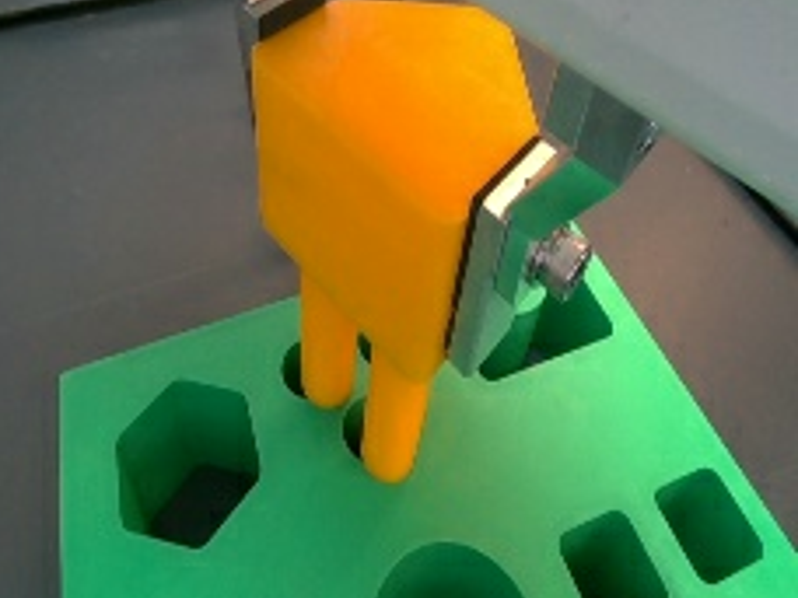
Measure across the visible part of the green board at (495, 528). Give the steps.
Real span ≈ 24.0 cm
Opposite edges: (64, 528), (775, 528)
Apparent span = 775 - 64 = 711 px
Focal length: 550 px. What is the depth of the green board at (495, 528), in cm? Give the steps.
Depth = focal length × real span / apparent span = 550 × 24.0 / 711 = 18.6 cm
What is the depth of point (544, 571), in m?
0.176
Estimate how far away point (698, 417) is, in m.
0.205
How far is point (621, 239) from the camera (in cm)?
32.3
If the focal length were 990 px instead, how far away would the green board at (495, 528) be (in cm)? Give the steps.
Depth = focal length × real span / apparent span = 990 × 24.0 / 711 = 33.4 cm
